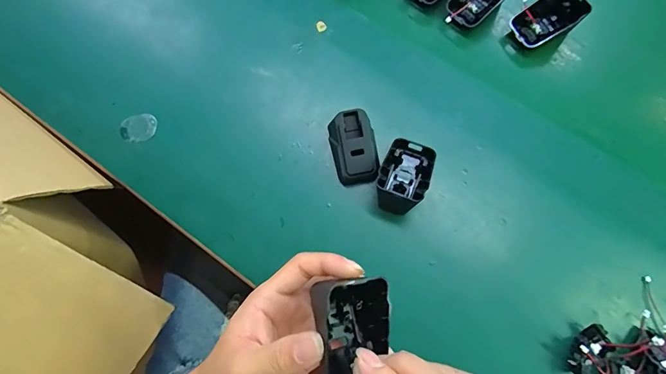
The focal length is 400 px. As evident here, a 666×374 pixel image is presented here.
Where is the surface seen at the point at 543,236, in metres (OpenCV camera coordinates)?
(0.194, 0.045, 0.365)

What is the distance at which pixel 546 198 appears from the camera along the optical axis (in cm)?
37.6

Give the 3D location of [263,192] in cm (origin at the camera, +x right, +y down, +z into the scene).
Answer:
(-6.8, 0.5, 38.5)

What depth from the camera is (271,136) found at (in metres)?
0.401

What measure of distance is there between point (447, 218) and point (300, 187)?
0.142m

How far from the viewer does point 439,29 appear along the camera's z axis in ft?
1.450

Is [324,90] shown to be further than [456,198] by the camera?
Yes

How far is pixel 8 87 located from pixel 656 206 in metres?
0.681

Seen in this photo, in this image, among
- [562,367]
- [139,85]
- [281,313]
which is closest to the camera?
[281,313]

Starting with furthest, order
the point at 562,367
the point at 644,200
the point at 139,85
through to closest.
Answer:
the point at 139,85 > the point at 644,200 > the point at 562,367

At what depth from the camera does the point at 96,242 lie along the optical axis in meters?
0.441

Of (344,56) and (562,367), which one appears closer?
(562,367)

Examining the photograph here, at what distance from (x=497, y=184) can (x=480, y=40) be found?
173 mm

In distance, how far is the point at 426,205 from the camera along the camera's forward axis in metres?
0.377

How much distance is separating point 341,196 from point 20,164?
37.1 centimetres

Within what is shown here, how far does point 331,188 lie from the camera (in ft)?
1.255

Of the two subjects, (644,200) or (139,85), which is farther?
(139,85)

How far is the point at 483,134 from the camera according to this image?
39.6cm

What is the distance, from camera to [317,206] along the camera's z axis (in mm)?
378

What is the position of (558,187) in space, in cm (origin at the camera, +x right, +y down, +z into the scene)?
(21.6, 0.1, 37.9)

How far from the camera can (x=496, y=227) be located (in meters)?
0.369

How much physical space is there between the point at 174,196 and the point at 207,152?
5.4 centimetres

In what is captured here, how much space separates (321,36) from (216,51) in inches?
4.49
